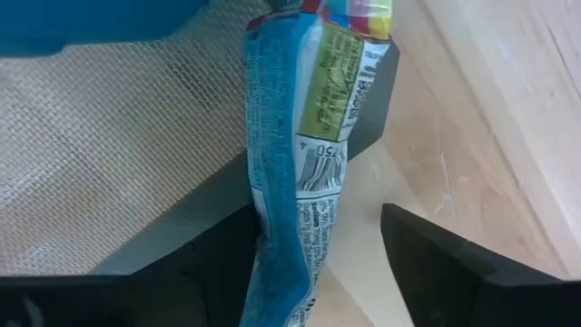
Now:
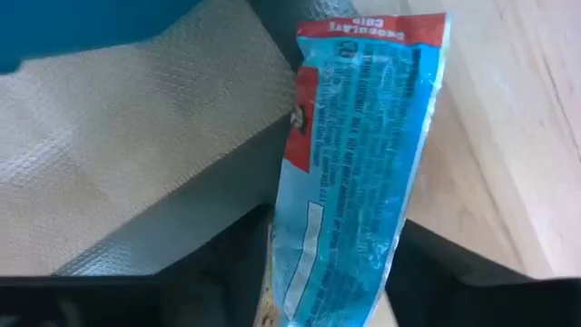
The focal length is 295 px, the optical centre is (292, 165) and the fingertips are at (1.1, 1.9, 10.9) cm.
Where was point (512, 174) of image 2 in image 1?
[530, 148]
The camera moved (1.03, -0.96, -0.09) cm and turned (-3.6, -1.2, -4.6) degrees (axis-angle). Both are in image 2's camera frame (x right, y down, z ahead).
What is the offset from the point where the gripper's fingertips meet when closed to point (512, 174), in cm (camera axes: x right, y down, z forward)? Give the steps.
Match in image 1: (530, 148)
Lens distortion: small
With the camera's turn undone = (530, 148) rotated by (3.6, 1.2, 4.6) degrees = (543, 149)
Shift in x = 543 − 512 = 31 px
Pixels from centre = 543 − 292 = 251 px
Depth = (focal length × move right − pixels from centre × move ahead) / shift = (295 × 1.03 − 251 × (-0.09)) / 31 = (303.85 − (-22.59)) / 31 = 326.44 / 31 = 10.5 cm
Right of the camera = (x − centre x) × depth / focal length = (512 − 292) × 10.5 / 295 = 7.8 cm
Down from the camera = (y − centre y) × depth / focal length = (174 − 165) × 10.5 / 295 = 0.3 cm
From the fingertips = (right, down, depth) − fingertips = (7.8, 0.3, 10.5) − (1.1, 1.9, 10.9) = (6.7, -1.6, -0.4) cm
Is that point where the fingertips would close? no
